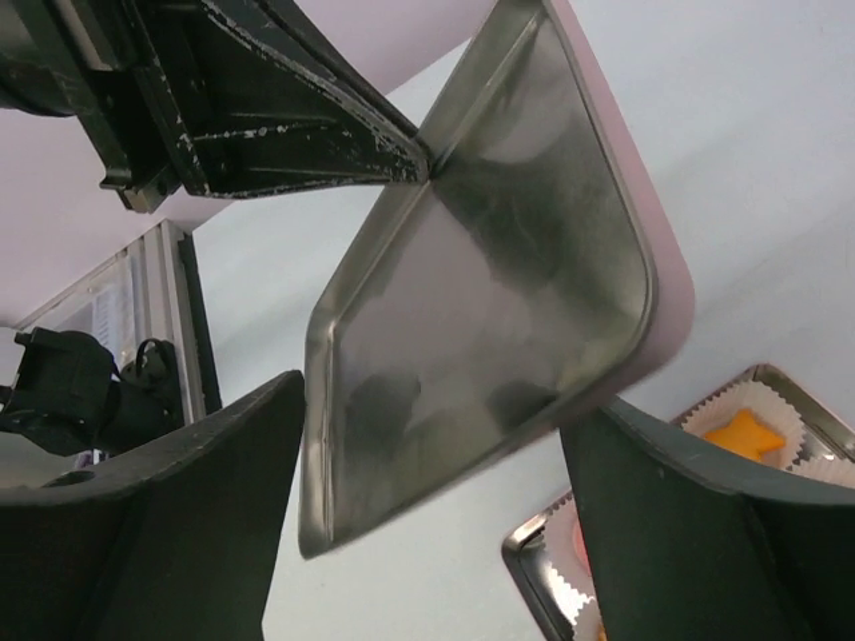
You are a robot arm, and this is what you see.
(1) From the camera, which is not to the left of the other, the star-shaped orange cookie at (746, 434) or the lid at (468, 281)?
Solution: The star-shaped orange cookie
(2) Hit the star-shaped orange cookie at (746, 434) from its left side, as seen in the image: would it move toward the picture's middle?
Solution: No
(3) Trimming the picture strip by strip from its bottom, does the star-shaped orange cookie at (746, 434) survive longer than the lid at (468, 281)?
Solution: No
